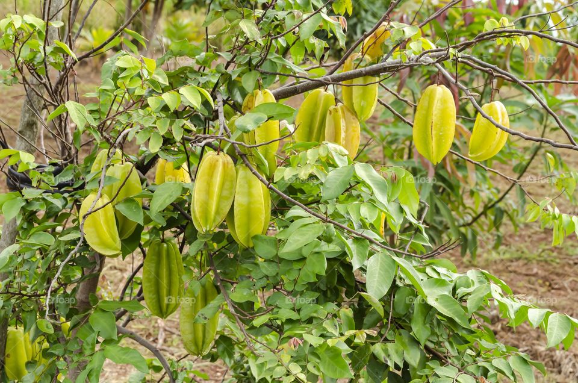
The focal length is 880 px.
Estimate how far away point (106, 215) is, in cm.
116.4
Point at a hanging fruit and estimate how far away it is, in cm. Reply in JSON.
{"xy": [263, 129], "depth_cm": 119.6}
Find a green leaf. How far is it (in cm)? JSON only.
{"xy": [380, 274], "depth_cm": 106.9}
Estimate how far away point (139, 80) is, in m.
1.18
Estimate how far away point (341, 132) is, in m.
1.26
